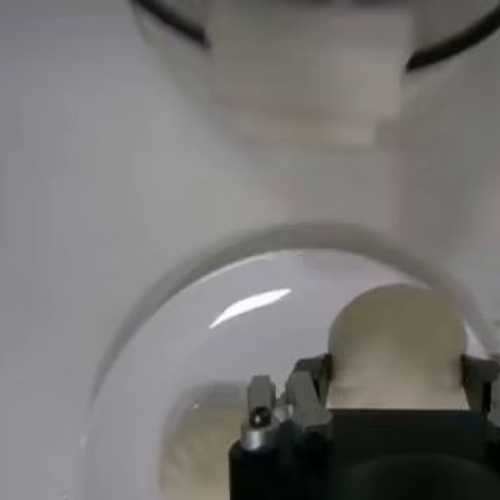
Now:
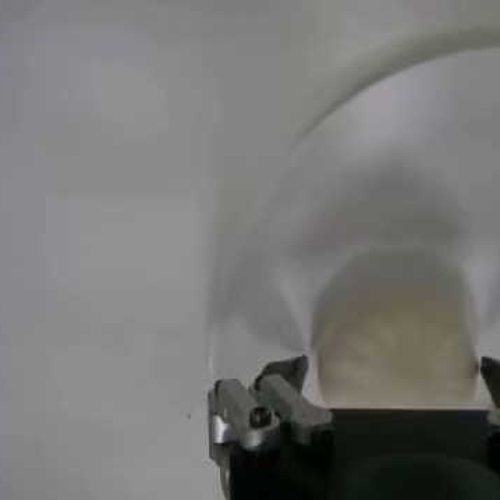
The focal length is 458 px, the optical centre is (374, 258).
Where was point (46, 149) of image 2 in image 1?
out of view
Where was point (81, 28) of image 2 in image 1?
[14, 248]
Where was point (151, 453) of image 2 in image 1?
out of view
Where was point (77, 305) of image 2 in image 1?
out of view
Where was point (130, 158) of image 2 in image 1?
[36, 328]
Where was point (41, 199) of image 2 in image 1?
out of view
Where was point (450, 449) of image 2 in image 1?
on the gripper
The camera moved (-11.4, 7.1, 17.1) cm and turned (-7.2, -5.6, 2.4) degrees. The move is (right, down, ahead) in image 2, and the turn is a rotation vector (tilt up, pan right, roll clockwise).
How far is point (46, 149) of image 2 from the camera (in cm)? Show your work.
Same point in image 1: out of view, so can't triangulate
Estimated depth ≈ 22.7 cm
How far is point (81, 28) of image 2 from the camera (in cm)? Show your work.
Same point in image 1: (14, 248)
Lens distortion: small
With the camera's turn undone = (14, 248) rotated by (7.2, 5.6, -2.4) degrees = (78, 206)
Shift in y = 206 − 28 = 178 px
Pixels from centre = 206 − 258 = -52 px
Depth = (focal length × move down − pixels from centre × move ahead) / shift = (458 × 7.1 − (-52) × 17.1) / 178 = (3251.8 − (-889.2)) / 178 = 4141 / 178 = 23.3 cm
